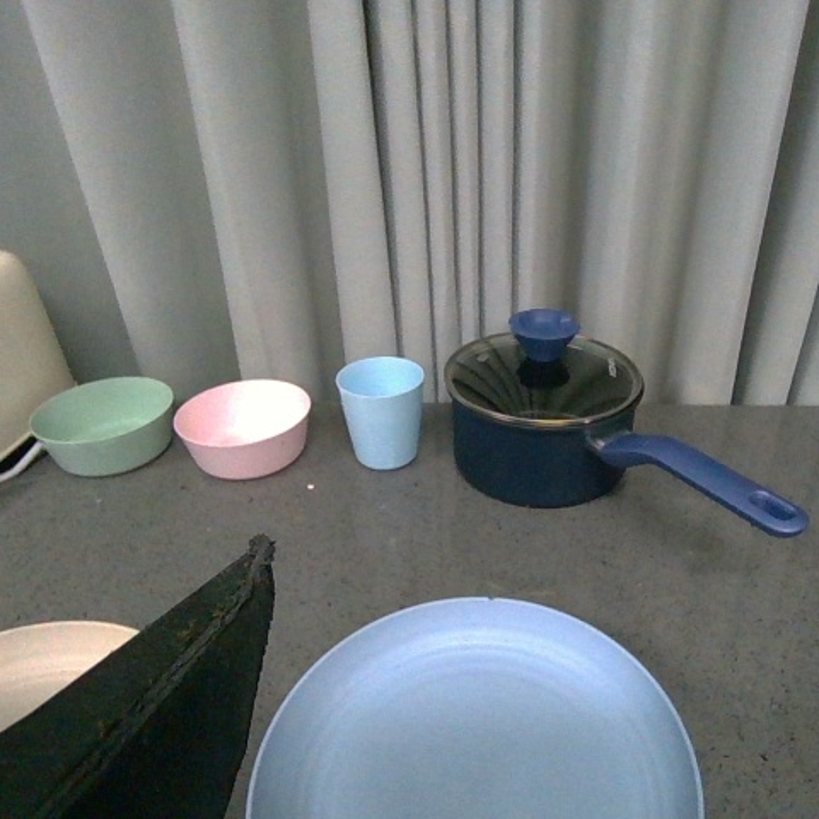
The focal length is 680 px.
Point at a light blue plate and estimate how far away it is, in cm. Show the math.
Location: (475, 719)
Opposite edges: (280, 708), (673, 708)
Apparent size = 673 - 280 = 393 px
Actual size: about 21.1 cm
Distance = focal length * actual size / apparent size = 680 * 21.1 / 393 = 36.5 cm
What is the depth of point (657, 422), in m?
0.718
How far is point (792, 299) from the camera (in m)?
0.677
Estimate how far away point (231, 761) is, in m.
0.086
